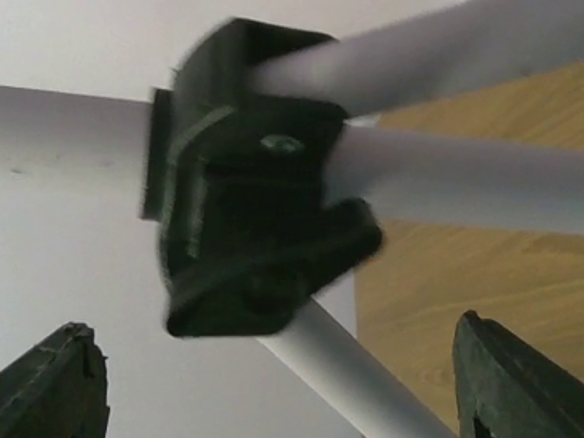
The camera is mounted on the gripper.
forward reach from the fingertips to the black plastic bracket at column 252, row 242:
0.008 m
